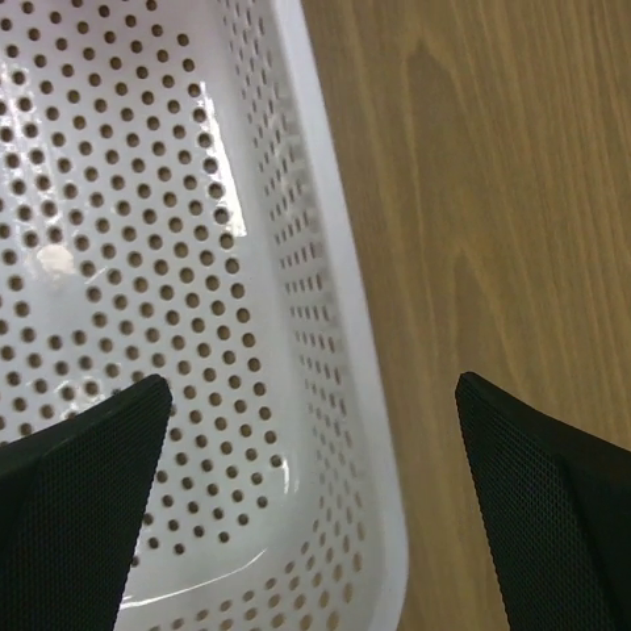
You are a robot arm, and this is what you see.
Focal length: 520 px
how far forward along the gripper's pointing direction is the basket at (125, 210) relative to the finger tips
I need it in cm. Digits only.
11.4

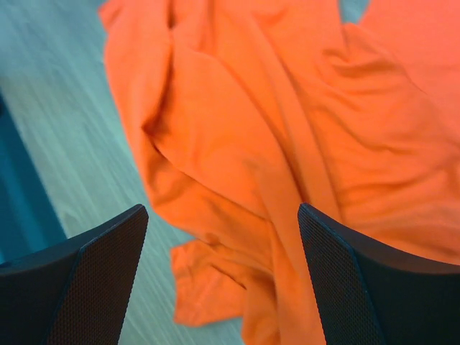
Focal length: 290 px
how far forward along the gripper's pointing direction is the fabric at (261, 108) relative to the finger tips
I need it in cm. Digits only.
16.1

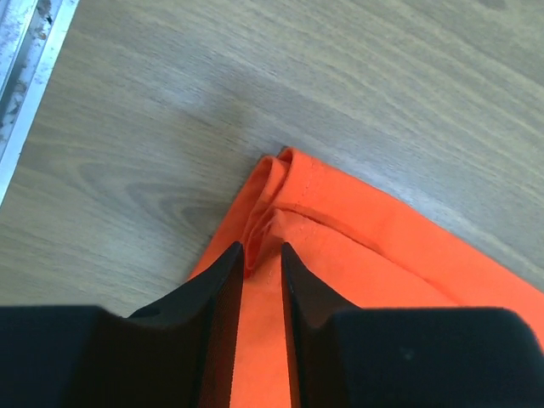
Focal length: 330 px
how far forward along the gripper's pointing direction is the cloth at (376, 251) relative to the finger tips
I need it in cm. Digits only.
1.6

